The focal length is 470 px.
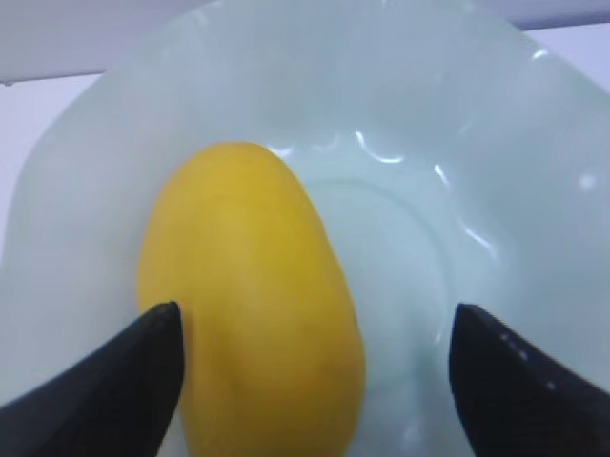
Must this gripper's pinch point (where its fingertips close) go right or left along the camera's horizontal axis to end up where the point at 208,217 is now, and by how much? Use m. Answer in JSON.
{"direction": "left", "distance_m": 0.030}

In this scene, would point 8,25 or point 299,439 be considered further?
point 8,25

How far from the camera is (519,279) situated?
17.1 centimetres

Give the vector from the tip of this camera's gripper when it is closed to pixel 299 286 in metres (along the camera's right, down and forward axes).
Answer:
(-0.004, -0.012, 0.003)

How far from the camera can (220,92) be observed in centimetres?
17.2

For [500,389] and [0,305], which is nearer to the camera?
[500,389]

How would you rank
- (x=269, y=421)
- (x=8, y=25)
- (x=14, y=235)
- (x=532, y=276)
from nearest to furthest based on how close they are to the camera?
1. (x=269, y=421)
2. (x=14, y=235)
3. (x=532, y=276)
4. (x=8, y=25)

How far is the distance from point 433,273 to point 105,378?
0.133 meters

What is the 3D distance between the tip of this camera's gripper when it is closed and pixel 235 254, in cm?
2.9

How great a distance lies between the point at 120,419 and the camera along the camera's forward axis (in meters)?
0.086

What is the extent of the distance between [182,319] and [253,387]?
0.99 inches

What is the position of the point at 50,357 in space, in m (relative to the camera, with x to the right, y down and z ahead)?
(-0.072, 0.041, 0.133)

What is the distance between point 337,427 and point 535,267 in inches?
3.72

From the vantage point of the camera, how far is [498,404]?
0.094 m

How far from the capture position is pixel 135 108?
159 mm

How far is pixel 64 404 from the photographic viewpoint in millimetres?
75

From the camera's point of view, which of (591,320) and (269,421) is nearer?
(269,421)

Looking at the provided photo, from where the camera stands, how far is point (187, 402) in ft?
0.407

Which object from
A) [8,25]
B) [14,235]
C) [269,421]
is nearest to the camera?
[269,421]

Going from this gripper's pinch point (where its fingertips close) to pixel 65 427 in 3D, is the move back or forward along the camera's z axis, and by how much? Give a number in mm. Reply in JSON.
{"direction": "back", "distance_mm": 52}

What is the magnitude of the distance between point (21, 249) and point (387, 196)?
132mm

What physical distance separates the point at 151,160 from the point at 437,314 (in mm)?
118

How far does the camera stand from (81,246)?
147mm

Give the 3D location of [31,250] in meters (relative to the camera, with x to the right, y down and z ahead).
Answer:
(-0.080, 0.011, 0.138)

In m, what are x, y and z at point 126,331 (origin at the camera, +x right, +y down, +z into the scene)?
(-0.038, 0.026, 0.100)

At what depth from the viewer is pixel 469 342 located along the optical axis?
10.7cm
